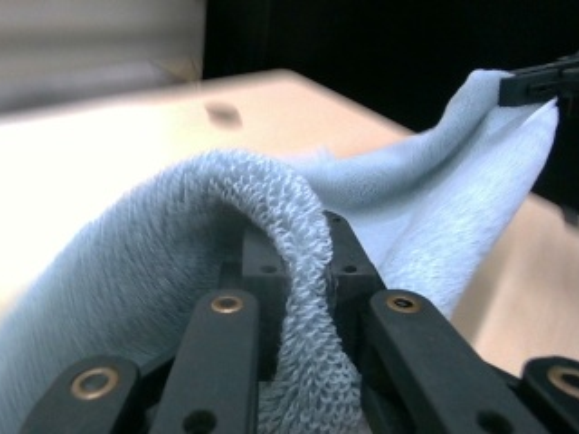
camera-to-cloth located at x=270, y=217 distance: 9 cm
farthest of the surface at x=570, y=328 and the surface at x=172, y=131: The surface at x=172, y=131
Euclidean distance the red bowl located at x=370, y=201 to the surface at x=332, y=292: No red bowl visible
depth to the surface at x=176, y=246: 11 cm
